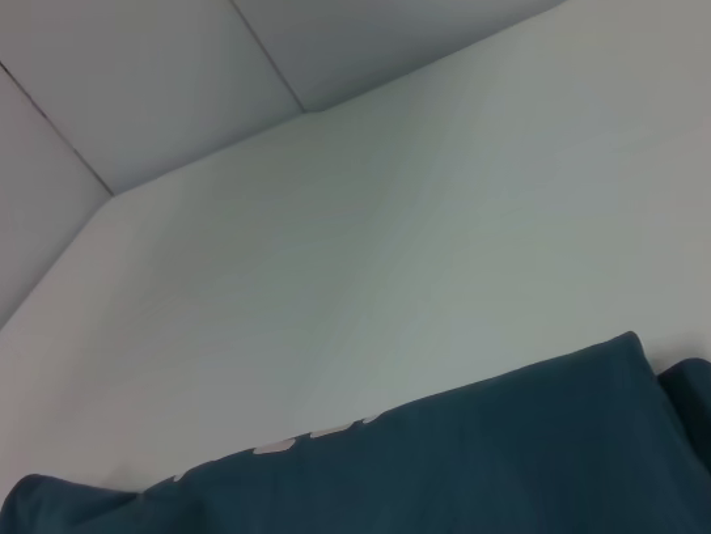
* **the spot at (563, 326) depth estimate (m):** 0.47
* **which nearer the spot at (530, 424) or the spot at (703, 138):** spot at (530, 424)
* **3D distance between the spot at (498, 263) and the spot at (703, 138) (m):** 0.16
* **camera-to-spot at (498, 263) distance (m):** 0.56
